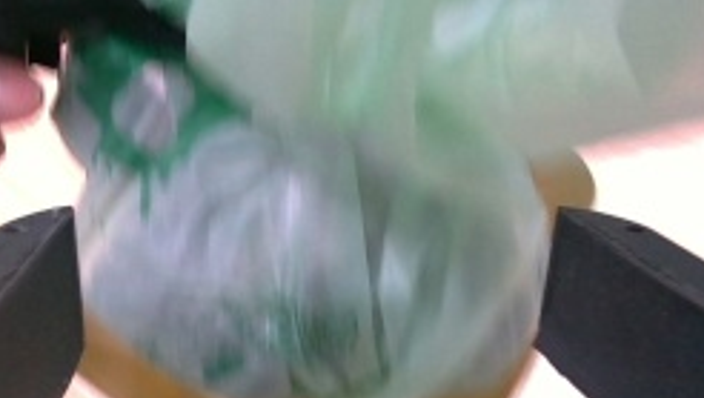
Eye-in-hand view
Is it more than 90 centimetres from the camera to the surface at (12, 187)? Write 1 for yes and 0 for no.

0

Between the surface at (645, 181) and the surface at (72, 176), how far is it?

~37.8 centimetres

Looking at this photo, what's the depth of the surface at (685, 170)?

~40.5 centimetres

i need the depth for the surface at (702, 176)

~40.1 centimetres

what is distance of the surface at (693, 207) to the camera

~38.7 centimetres

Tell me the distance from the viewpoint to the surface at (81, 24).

~15.4 centimetres

